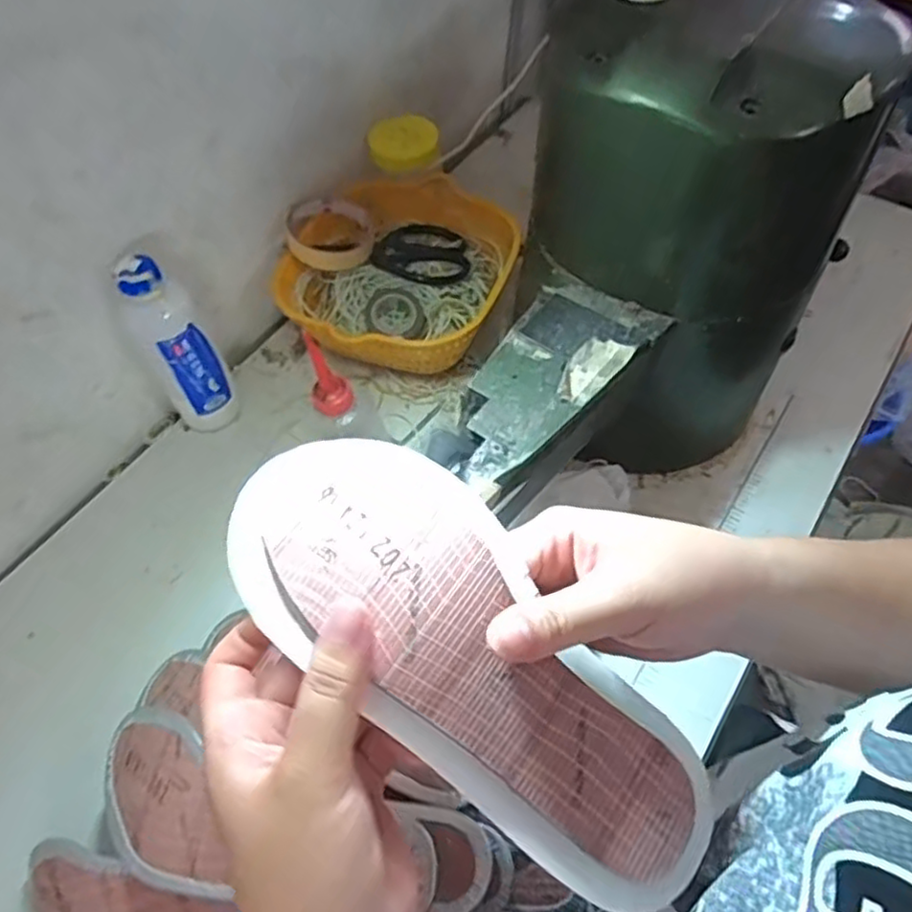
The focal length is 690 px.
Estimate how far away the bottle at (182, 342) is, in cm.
59.2
